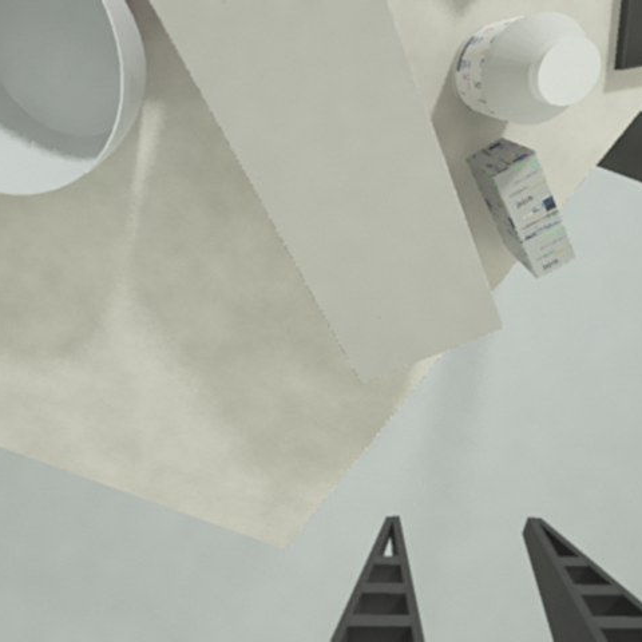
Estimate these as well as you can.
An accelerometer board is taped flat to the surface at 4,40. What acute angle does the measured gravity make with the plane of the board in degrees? 90°
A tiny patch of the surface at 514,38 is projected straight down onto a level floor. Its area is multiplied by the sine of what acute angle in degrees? 31°
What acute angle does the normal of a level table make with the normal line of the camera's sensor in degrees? 28°
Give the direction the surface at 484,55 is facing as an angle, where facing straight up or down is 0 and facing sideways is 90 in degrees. 89°
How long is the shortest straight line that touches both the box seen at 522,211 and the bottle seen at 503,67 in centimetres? 2.0 cm
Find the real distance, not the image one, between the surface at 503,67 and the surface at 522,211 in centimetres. 10.0 cm
